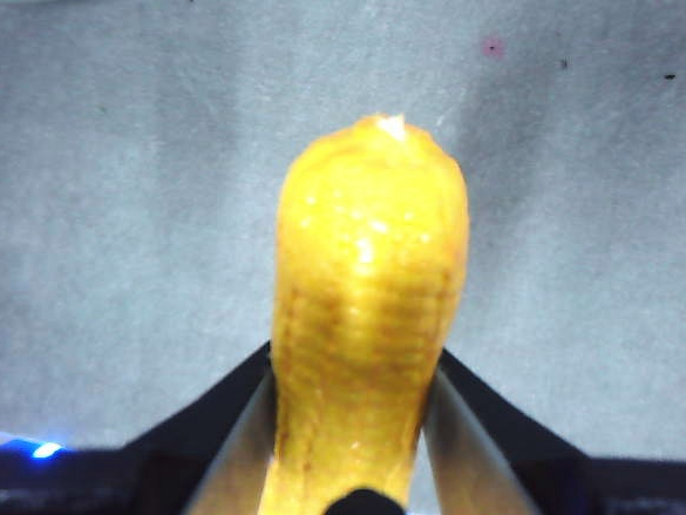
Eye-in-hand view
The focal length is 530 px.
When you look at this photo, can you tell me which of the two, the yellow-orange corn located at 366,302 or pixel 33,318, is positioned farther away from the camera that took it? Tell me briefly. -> Farther: pixel 33,318
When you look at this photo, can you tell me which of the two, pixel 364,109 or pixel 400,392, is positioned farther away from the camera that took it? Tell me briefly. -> Farther: pixel 364,109
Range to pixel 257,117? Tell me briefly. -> Somewhere near 11.2 inches.
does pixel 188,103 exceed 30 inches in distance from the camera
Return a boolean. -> false
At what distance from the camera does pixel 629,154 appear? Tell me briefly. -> About 10.5 inches from the camera.
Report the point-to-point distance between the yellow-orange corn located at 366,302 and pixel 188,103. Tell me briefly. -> Approximately 8.9 inches.
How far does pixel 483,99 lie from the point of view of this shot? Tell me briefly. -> Somewhere near 10.7 inches.
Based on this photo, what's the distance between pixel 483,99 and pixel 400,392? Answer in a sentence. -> The distance is about 8.2 inches.
